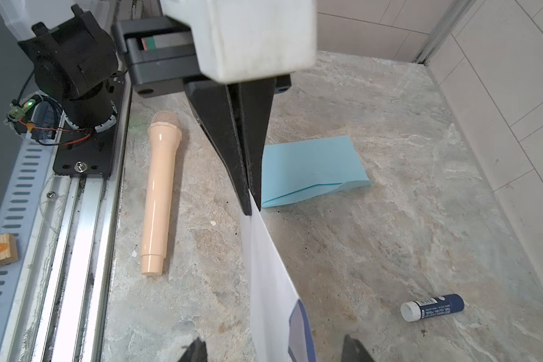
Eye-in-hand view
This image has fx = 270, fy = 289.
Query: An arrow drawn on the photo from the light blue envelope near (308, 169) to the dark blue glue stick near (429, 307) points which way horizontally, right or left?
Result: Right
Query: Which would be the incorrect pick if the instruction was 'take the one on the right in this view', the light blue envelope near (308, 169) or the dark blue glue stick near (429, 307)?
Result: The light blue envelope
Query: Does a band rising from the image's bottom edge touch the light blue envelope near (308, 169) before it touches the dark blue glue stick near (429, 307)?
Result: No
